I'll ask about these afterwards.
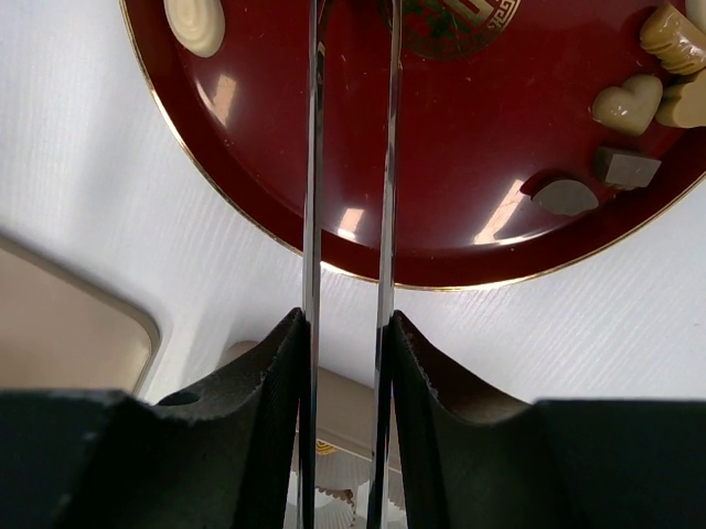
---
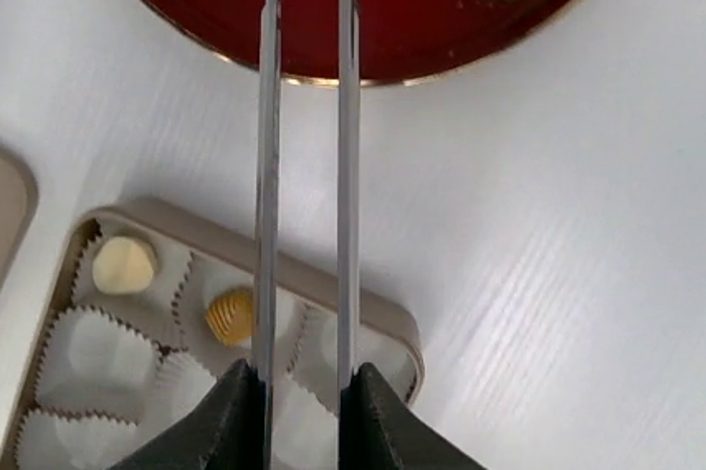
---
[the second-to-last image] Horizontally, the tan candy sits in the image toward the right.
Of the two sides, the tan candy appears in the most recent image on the left.
